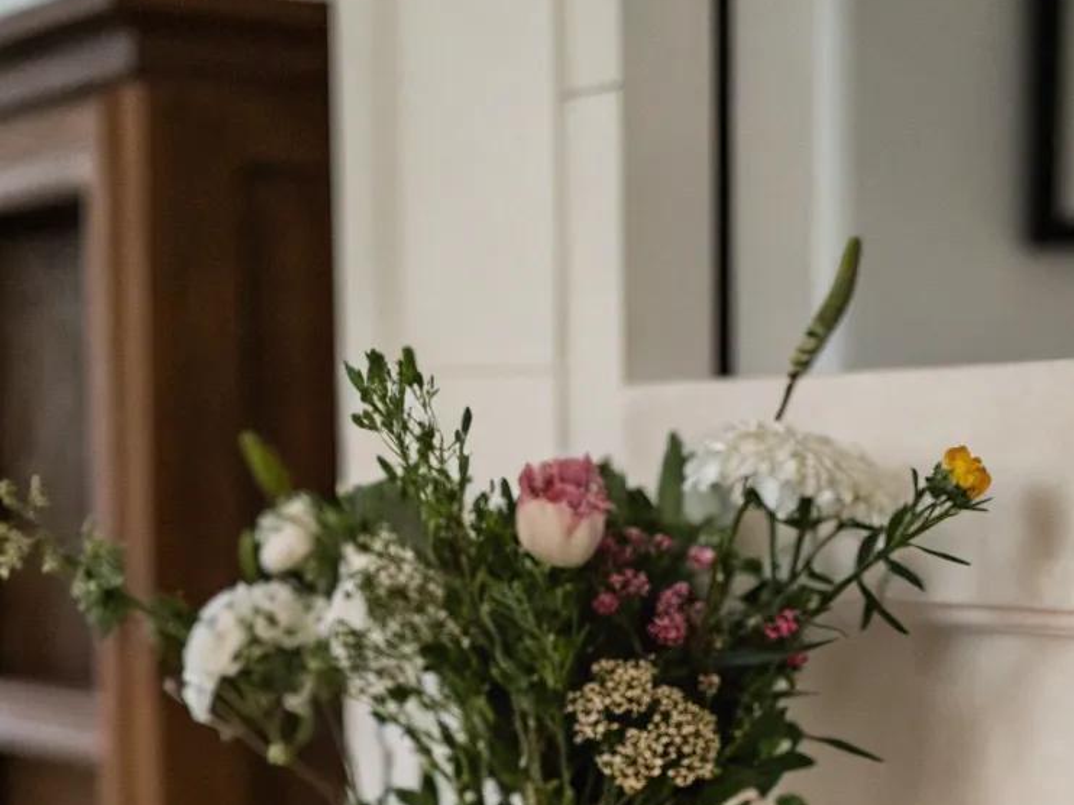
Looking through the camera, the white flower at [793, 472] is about 1.7 meters away.
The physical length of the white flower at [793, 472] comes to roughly 0.1 meters.
